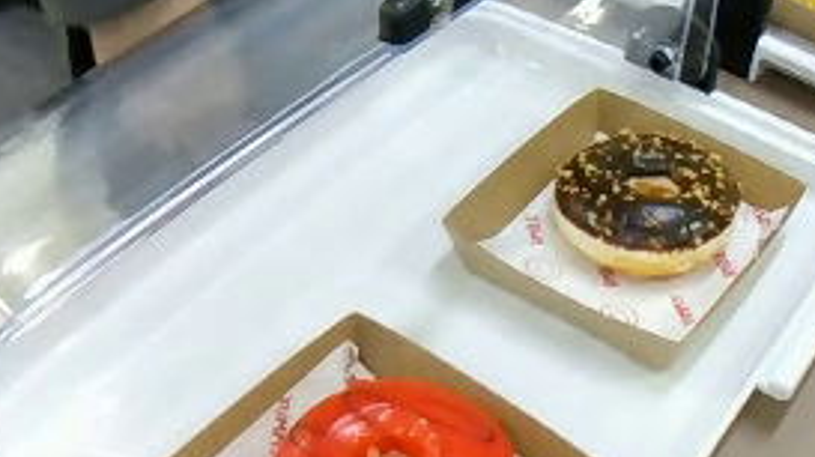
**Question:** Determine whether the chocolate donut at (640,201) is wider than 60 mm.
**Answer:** Yep.

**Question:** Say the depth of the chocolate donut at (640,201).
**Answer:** Approximately 532 mm.

